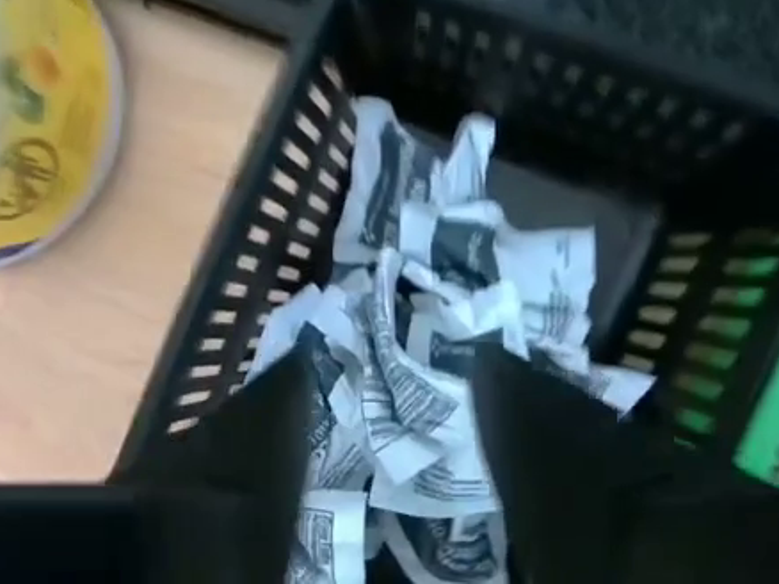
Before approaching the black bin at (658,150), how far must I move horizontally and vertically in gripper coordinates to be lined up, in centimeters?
right 6.4 centimeters and up 3.4 centimeters
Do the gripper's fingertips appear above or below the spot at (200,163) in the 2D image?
below
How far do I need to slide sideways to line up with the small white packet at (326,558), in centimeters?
left 1.3 centimeters
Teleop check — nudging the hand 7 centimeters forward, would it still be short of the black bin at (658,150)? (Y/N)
N
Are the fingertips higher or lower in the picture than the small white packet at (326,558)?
higher
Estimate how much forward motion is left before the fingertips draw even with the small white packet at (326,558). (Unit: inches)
0.2 inches
